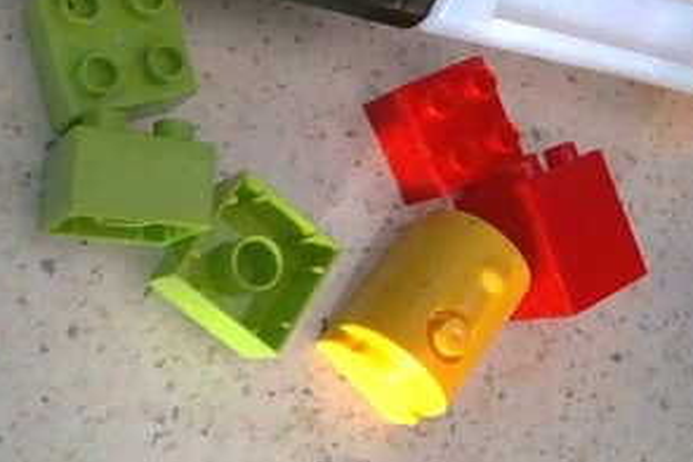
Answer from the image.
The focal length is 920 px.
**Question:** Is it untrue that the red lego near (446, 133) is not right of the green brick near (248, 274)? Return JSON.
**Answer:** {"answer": "yes"}

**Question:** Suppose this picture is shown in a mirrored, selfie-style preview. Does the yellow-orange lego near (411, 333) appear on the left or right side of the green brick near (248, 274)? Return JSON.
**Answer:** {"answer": "left"}

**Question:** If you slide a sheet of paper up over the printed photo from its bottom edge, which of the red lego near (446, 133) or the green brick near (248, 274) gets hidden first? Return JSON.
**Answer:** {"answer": "the green brick"}

